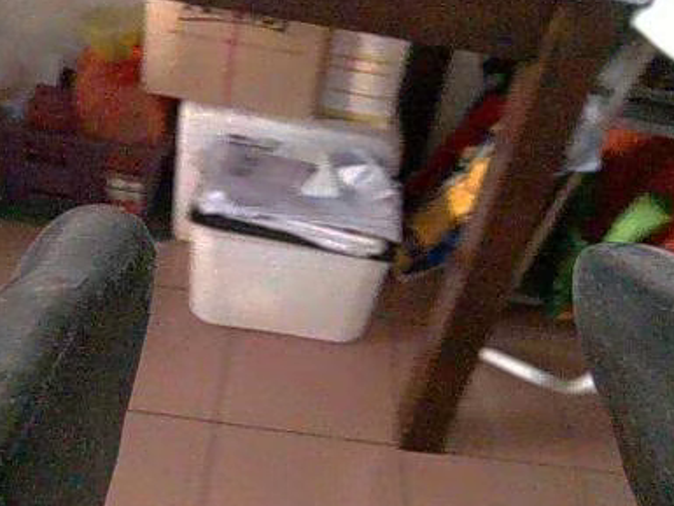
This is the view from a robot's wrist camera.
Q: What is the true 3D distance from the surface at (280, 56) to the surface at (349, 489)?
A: 26.2 inches
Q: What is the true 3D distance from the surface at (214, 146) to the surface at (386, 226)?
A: 12.2 inches
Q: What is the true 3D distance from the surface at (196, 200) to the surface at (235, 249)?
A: 3.8 inches
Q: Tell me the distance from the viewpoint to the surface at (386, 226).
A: 41.7 inches
